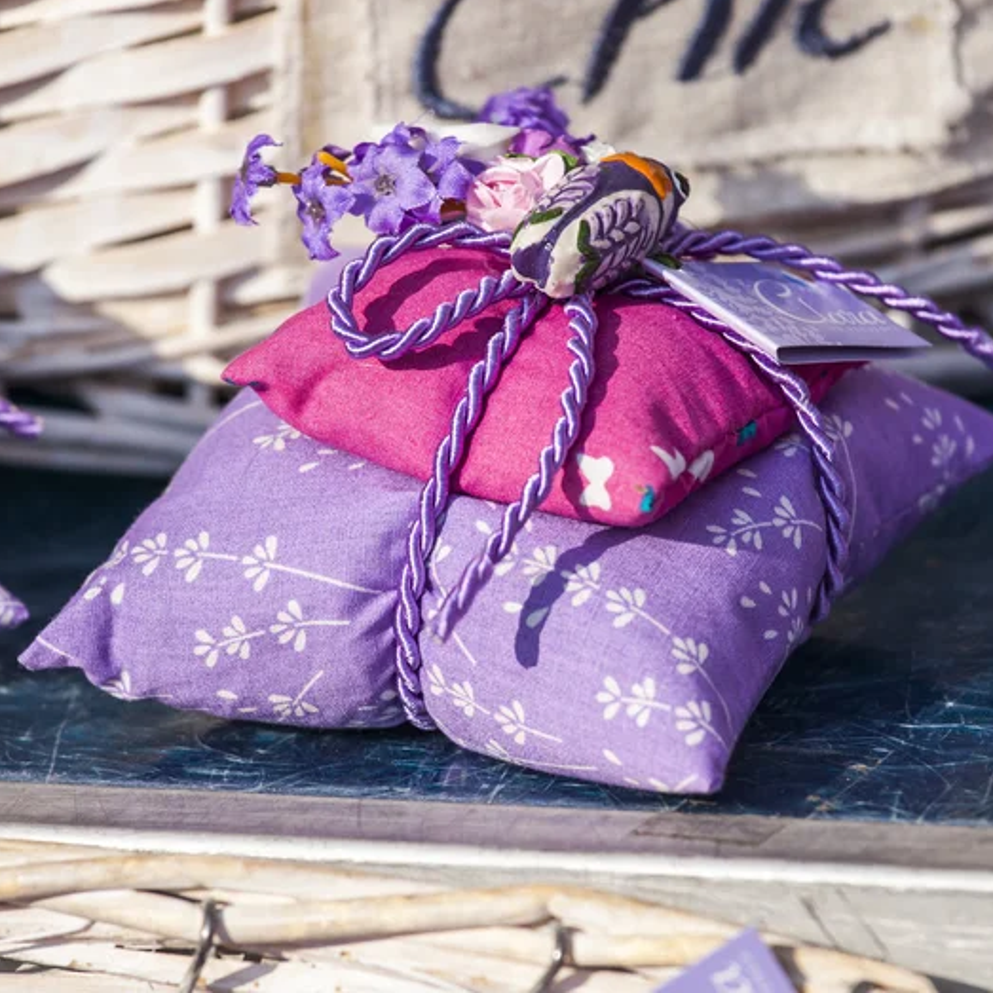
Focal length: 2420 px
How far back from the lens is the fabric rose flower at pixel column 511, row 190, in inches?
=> Somewhere near 13.5 in.
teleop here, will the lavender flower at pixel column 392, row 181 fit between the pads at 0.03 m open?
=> yes
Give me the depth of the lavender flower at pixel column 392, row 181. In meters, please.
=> Maybe 0.342 m.
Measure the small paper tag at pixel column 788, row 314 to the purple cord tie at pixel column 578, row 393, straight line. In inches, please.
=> 1.7 in or so.
